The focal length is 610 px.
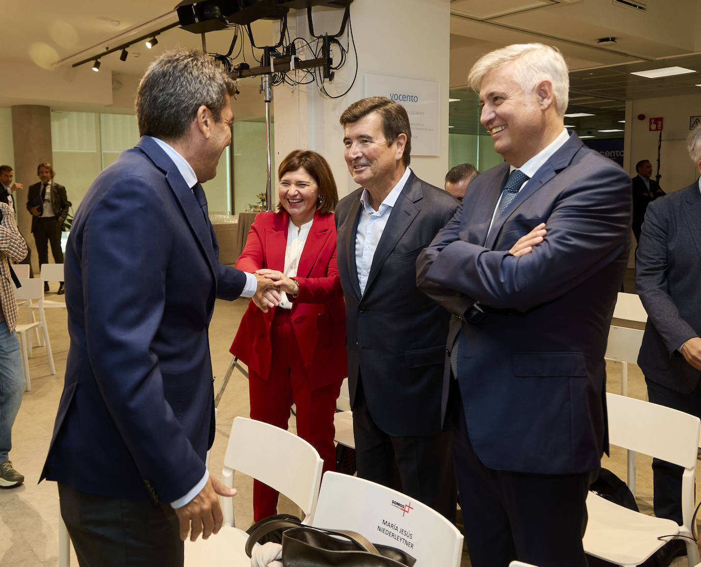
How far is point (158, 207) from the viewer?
127cm

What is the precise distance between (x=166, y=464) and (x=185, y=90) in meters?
0.81

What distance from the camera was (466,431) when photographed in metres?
1.68

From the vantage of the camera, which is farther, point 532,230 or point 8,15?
point 8,15

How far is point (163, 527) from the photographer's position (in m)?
1.38

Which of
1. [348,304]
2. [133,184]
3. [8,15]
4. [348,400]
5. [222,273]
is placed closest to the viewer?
[133,184]

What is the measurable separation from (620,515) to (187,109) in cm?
204

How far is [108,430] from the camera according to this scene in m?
1.31

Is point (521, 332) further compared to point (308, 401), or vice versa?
point (308, 401)

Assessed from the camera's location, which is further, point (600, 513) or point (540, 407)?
point (600, 513)

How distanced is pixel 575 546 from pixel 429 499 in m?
0.73

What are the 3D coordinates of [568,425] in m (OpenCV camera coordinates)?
(0.54, 0.35, 1.51)

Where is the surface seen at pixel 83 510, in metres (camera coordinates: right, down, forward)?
(-0.59, 0.50, 1.34)

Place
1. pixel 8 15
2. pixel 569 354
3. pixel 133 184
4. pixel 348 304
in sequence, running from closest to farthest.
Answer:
pixel 133 184 → pixel 569 354 → pixel 348 304 → pixel 8 15

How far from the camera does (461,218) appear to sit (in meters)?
1.87

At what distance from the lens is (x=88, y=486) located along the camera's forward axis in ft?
4.31

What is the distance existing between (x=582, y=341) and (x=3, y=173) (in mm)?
9520

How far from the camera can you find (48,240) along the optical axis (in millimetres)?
10789

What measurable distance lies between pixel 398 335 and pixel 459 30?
5.84m

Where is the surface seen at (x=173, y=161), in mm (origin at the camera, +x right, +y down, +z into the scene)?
(-404, -277, 1395)

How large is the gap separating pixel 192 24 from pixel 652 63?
22.6 feet

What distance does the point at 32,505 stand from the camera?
131 inches

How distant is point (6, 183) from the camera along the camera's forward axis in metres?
9.16
